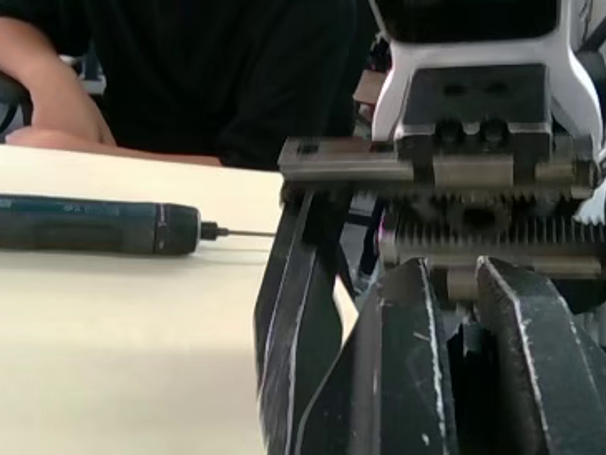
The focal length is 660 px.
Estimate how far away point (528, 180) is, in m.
0.140
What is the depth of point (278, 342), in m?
0.122
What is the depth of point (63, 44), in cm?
93.8
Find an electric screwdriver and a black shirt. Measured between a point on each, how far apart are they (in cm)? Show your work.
Electric screwdriver: at (70, 225), depth: about 47.2 cm
Black shirt: at (186, 12), depth: about 87.2 cm
Offset across the image: about 29.4 cm
Depth offset = 87.2 - 47.2 = 40.0 cm
Total distance = sqrt(offset across the image^2 + depth offset^2) = sqrt(29.4^2 + 40.0^2) = 49.6 cm
